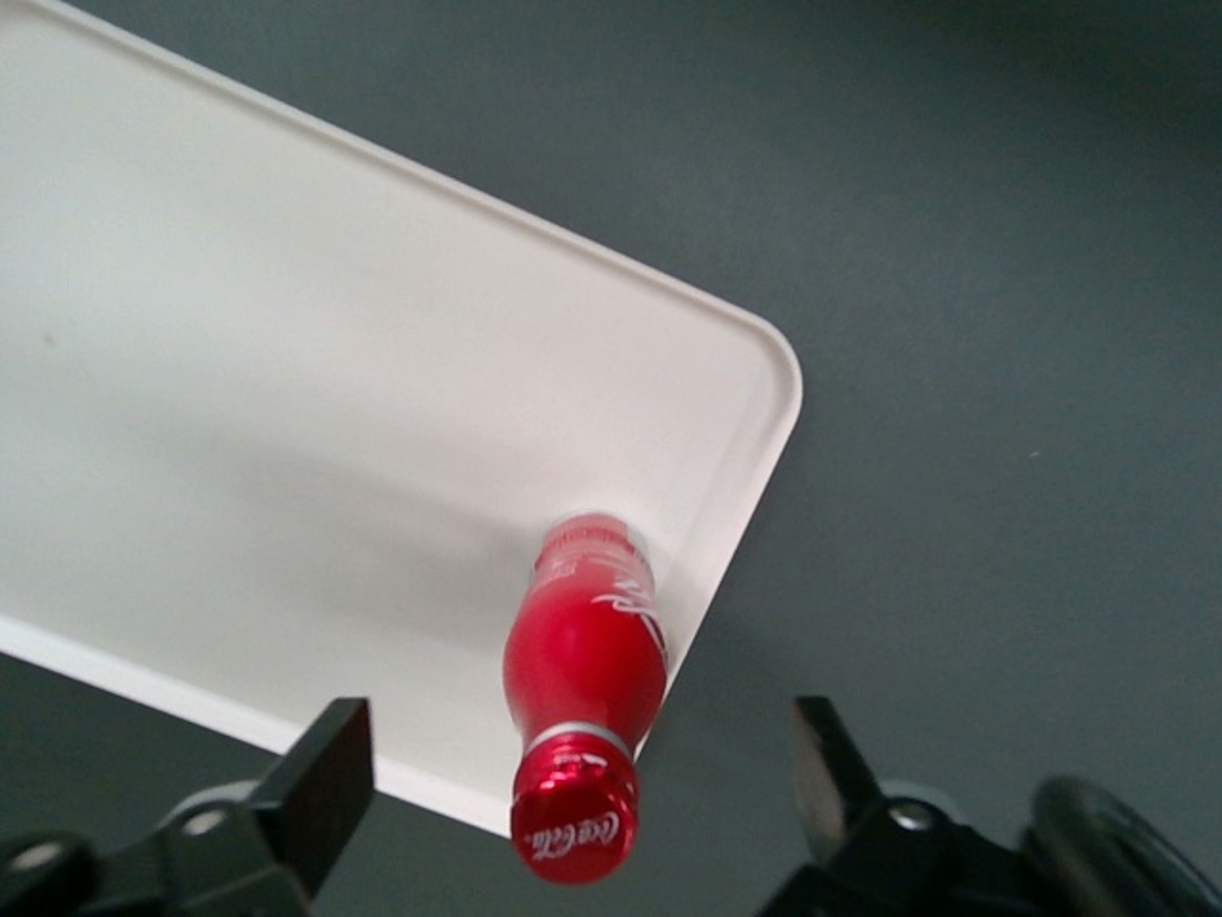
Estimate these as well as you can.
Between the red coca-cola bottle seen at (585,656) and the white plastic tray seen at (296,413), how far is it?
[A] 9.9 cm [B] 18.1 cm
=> B
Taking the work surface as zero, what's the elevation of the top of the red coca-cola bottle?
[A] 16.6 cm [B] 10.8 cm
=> A
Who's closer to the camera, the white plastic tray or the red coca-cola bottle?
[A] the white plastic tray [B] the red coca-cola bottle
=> B
